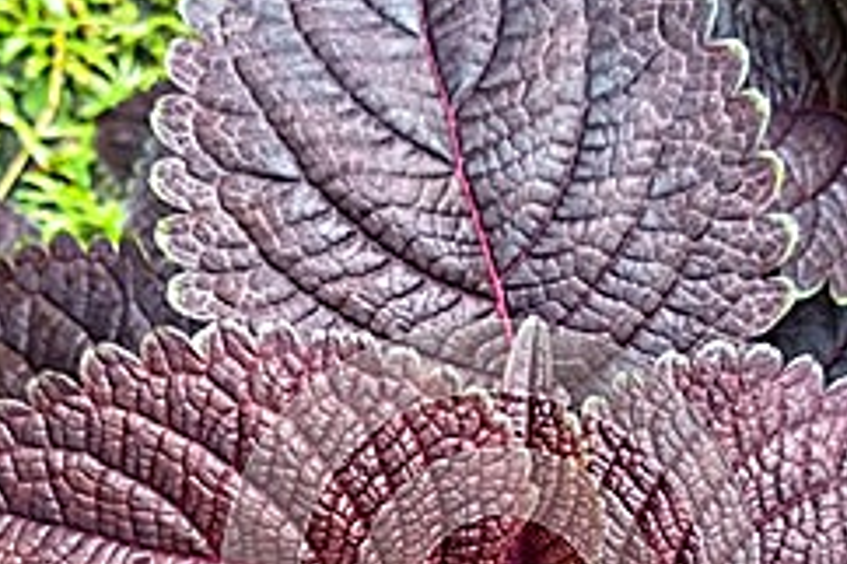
Query: Range to the young unfurled leaf at (x=463, y=113)? I need it in centimetres.
Result: The photo places the young unfurled leaf at (x=463, y=113) at a depth of 32.8cm.
